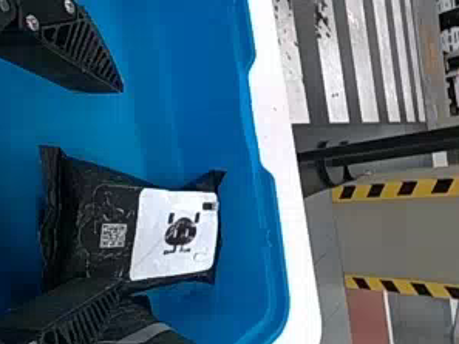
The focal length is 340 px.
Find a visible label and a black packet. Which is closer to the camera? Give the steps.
Visible label: pixel (175, 247), depth: about 21.3 cm
Black packet: pixel (95, 218), depth: about 17.5 cm
Compare the depths: 17.5 < 21.3
Closer to the camera: black packet
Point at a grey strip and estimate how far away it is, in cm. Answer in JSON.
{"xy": [152, 330], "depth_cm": 18.7}
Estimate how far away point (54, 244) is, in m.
0.17
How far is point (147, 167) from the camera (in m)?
0.26
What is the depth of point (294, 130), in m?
1.97
